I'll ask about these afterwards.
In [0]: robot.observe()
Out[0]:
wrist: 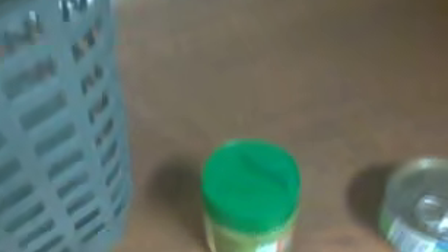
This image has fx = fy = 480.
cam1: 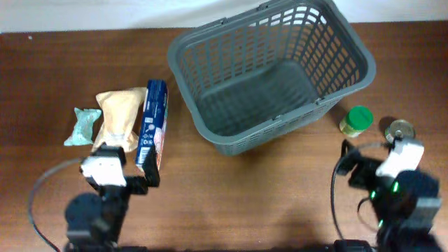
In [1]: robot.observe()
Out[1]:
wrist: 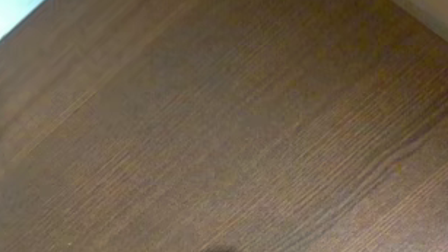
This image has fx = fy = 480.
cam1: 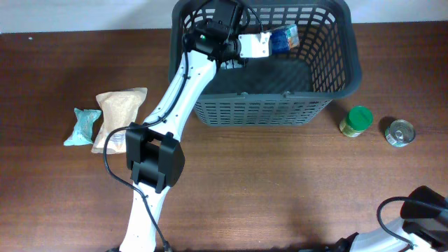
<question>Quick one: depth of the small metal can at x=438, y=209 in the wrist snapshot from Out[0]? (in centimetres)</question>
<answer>37.3cm.</answer>
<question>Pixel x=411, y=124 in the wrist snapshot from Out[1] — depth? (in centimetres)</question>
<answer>48.9cm.</answer>
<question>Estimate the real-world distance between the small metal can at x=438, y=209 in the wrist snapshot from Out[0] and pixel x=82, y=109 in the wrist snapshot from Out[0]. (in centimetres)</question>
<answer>27.2cm.</answer>
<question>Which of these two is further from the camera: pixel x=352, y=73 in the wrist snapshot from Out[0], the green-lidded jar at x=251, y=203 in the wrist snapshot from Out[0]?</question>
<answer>Pixel x=352, y=73 in the wrist snapshot from Out[0].</answer>
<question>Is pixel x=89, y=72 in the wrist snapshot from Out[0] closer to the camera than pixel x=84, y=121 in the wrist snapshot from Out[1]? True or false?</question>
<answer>True.</answer>
